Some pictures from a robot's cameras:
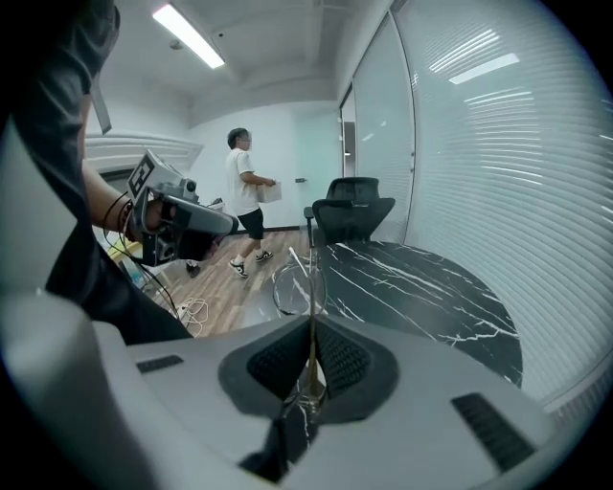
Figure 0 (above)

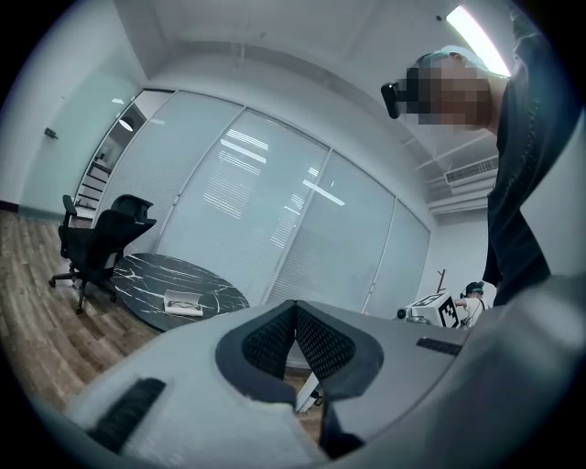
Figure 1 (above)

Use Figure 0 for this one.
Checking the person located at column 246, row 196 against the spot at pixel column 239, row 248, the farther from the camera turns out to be the spot at pixel column 239, row 248.
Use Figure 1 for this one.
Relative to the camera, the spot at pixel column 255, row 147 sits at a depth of 1.23 meters.
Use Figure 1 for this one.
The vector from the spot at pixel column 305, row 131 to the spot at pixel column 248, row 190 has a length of 0.94 meters.
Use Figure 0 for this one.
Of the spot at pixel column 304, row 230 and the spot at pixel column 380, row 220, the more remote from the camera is the spot at pixel column 304, row 230.
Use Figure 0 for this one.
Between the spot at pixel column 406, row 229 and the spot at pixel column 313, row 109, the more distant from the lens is the spot at pixel column 313, row 109.
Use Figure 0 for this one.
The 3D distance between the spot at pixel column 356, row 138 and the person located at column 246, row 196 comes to 1.48 meters.
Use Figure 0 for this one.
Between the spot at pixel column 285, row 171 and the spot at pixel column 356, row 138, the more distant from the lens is the spot at pixel column 285, row 171.
